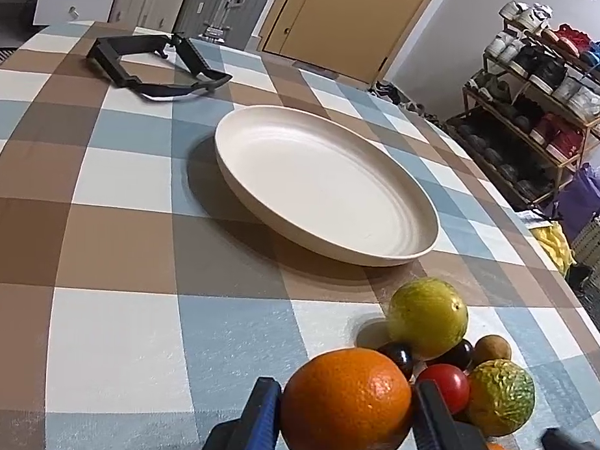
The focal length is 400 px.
**i wonder if the big yellow-green fruit near <426, 315> is wider than 0.85 inches
(A) Yes
(B) No**
A

**Give me the range from the camera to the big yellow-green fruit near <426, 315>.
(A) 10 inches
(B) 7 inches**
A

**Hey, which is nearer the camera, the cream plate or the red tomato near <455, 383>?
(A) the cream plate
(B) the red tomato**
B

**What's the as-the-crow-flies distance from the big yellow-green fruit near <426, 315> to the cream plate near <318, 184>?
(A) 4 inches
(B) 7 inches**
B

